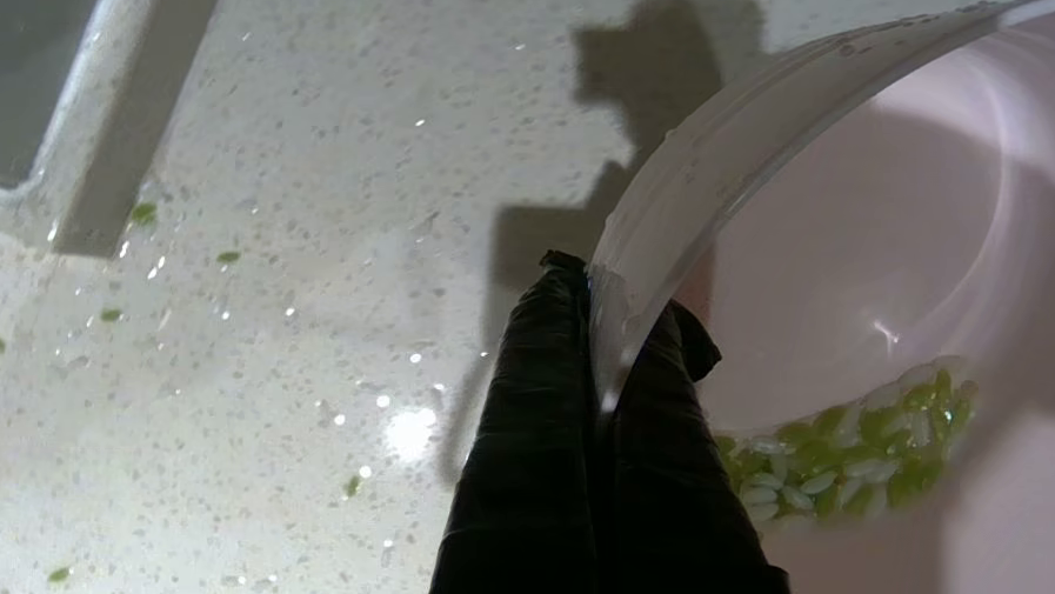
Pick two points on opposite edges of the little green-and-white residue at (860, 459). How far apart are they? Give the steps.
True size ≈ 2.5 cm
Endpoints: (842, 405), (878, 510)
Size in pixels = √((878 − 842)² + (510 − 405)²) = 111 px
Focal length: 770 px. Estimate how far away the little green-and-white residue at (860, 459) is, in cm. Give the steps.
Distance from the camera = focal length × true size / size in pixels = 770 × 2.5 / 111 = 17.3 cm
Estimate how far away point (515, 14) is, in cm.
31.2
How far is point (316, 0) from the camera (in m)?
0.309
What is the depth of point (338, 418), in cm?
31.6
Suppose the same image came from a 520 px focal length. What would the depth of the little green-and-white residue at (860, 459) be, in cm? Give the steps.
Distance from the camera = focal length × true size / size in pixels = 520 × 2.5 / 111 = 11.7 cm
